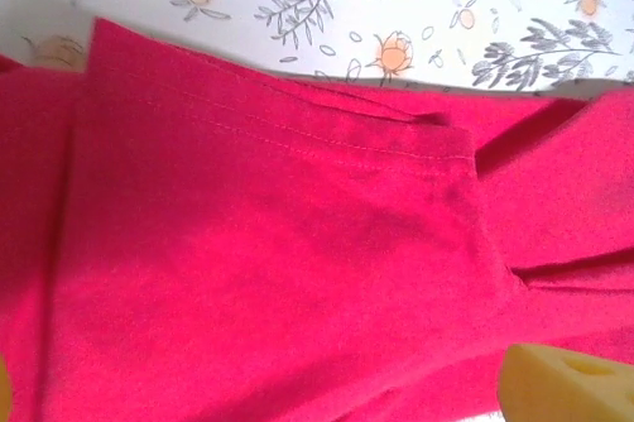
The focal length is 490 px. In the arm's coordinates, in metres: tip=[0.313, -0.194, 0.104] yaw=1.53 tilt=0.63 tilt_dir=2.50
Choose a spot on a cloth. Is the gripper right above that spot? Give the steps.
Cloth: pixel (233, 272)
Where the gripper would land: (176, 314)
Gap right in the picture ≈ 0.020 m
Gap up in the picture ≈ 0.012 m
Picture right, in the arm's axes = (cos(yaw), sin(yaw)) = (cos(1.53), sin(1.53)) = (0.041, 0.999)
Picture up, in the arm's axes = (-sin(yaw), cos(yaw)) = (-0.999, 0.041)
Move = gap right * picture right + gap up * picture up = 0.020 * (0.041, 0.999) + 0.012 * (-0.999, 0.041) = (-0.011, 0.020) m
New position = tip + move = (0.313, -0.194) + (-0.011, 0.020) = (0.302, -0.174) m
Distance to move = sqrt((-0.011)^2 + 0.020^2) = 0.023 m
Lined up (within 0.02 m)? 0.023 >= 0.02, so no
